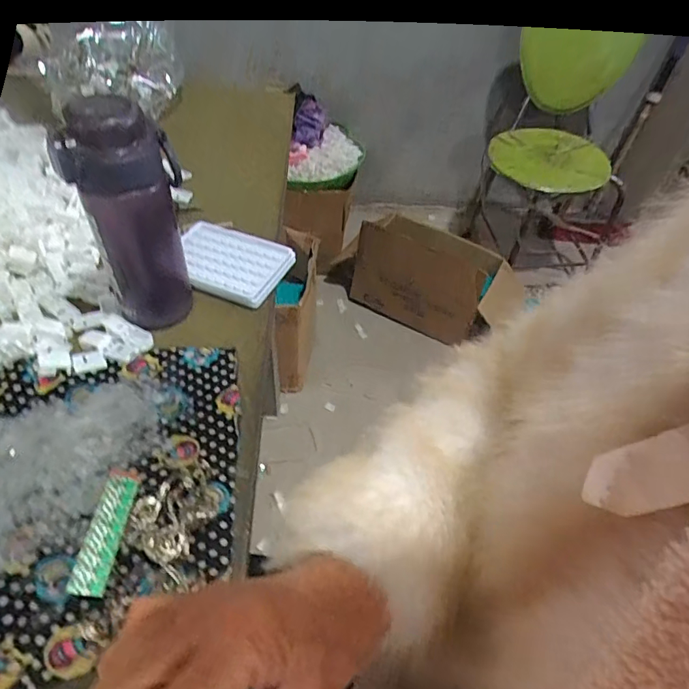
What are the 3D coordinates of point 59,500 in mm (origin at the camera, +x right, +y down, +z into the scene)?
(-214, 117, 365)

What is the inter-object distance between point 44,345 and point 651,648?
0.50 m

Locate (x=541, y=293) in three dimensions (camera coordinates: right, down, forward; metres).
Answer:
(0.661, -0.172, 1.632)

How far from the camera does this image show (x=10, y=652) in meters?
0.30

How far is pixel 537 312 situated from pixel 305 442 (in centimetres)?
93.2

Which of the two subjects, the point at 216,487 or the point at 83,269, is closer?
the point at 216,487

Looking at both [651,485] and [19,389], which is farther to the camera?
[19,389]

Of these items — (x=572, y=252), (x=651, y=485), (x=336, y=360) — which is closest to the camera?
(x=651, y=485)

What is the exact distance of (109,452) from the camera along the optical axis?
39.2 centimetres

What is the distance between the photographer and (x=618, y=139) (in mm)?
1343

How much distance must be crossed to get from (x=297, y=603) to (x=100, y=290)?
0.41m

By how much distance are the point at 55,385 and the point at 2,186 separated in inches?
11.02

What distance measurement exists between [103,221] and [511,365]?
351 mm

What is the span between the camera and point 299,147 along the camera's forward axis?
1.56 metres

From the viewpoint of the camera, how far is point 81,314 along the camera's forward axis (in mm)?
493

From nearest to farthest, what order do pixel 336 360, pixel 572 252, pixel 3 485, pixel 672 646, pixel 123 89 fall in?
pixel 672 646
pixel 3 485
pixel 123 89
pixel 336 360
pixel 572 252

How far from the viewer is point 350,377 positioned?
1.36m

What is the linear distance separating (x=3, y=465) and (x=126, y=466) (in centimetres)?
8.9

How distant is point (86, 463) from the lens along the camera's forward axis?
1.261 ft

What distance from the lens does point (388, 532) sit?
24.5 centimetres

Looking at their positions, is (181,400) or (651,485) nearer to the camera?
(651,485)

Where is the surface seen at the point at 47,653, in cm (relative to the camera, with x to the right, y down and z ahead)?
(-18.3, 19.1, 30.1)

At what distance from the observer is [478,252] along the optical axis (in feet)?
5.33
